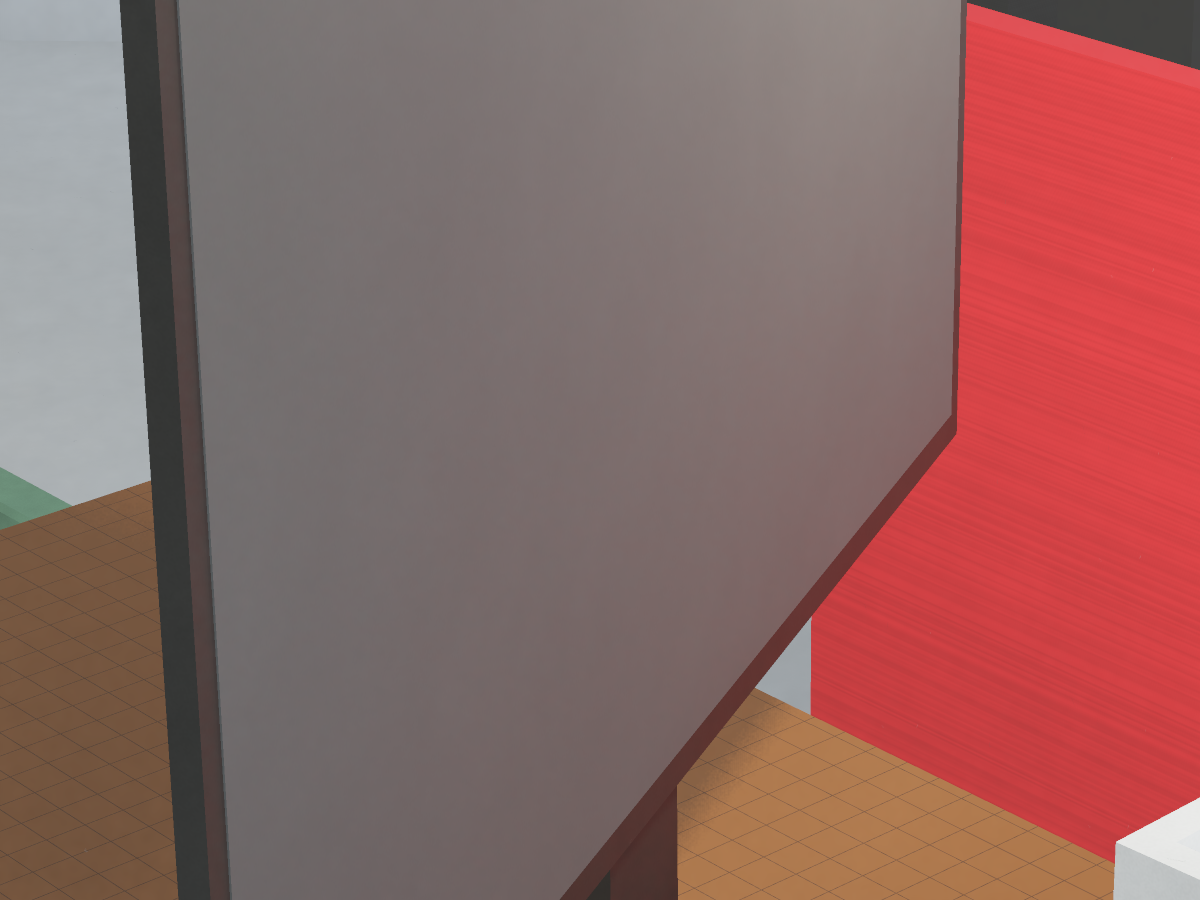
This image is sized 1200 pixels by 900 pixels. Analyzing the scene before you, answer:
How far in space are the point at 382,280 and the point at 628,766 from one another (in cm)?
25.0

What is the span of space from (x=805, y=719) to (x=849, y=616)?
20.52 inches

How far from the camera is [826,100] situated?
3.878ft

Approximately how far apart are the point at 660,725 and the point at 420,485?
0.694 feet

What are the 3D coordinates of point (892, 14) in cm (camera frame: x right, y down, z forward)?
(9.4, -13.9, 123.5)

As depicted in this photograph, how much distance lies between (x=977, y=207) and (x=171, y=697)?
1.03m

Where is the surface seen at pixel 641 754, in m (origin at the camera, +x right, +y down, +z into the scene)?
(0.012, 0.087, 1.103)

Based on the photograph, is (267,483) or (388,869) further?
(388,869)

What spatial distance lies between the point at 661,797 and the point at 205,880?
0.30 m

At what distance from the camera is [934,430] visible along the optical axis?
1348mm

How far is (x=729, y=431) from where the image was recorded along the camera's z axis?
113.8 cm

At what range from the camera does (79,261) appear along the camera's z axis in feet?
12.78

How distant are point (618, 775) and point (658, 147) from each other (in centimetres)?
17.8

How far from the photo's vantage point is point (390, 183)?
885mm

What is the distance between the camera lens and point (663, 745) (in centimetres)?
112.0

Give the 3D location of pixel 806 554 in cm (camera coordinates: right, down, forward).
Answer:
(6.6, 3.3, 122.6)

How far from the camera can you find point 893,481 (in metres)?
1.31

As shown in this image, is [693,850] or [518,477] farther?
[693,850]

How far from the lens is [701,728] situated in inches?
45.37

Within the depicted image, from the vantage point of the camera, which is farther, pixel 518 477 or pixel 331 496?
pixel 518 477

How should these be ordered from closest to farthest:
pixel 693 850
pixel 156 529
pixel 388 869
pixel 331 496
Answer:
1. pixel 156 529
2. pixel 331 496
3. pixel 388 869
4. pixel 693 850

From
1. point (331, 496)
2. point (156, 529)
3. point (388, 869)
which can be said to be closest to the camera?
point (156, 529)

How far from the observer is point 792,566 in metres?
1.21
